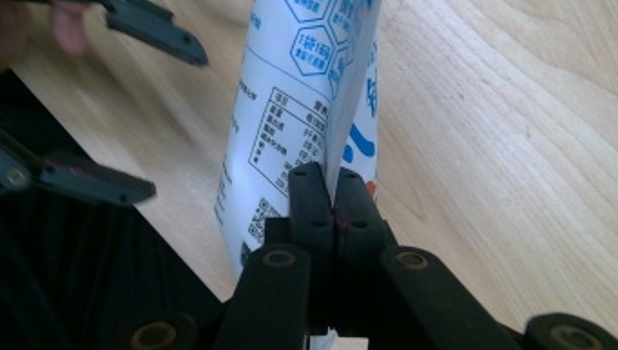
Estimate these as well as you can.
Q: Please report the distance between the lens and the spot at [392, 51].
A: Somewhere near 23.4 cm.
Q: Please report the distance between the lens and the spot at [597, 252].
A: Somewhere near 25.5 cm.
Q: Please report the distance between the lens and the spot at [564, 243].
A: Somewhere near 25.3 cm.
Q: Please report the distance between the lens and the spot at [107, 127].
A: Somewhere near 23.3 cm.
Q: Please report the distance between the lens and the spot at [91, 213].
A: Somewhere near 28.0 cm.
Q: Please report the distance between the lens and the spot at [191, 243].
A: Somewhere near 24.3 cm.
